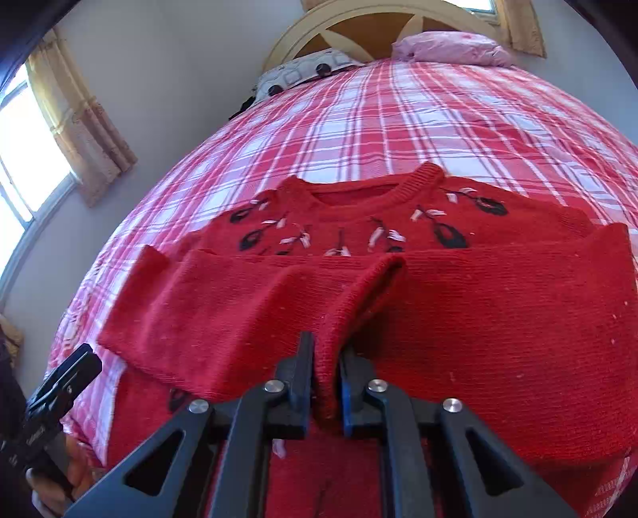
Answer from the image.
The z-distance from the camera to the surface at (272, 160) is thirty-five centimetres.
The camera is separated from the surface at (405, 317) by twelve centimetres.
By my estimate, the surface at (414, 146) is twenty-five centimetres from the camera.
The surface at (233, 165) lies at roughly forty centimetres from the camera.
The surface at (340, 105) is at a depth of forty-six centimetres.
For the surface at (260, 201) versus the surface at (284, 172), the deeper object is the surface at (284, 172).
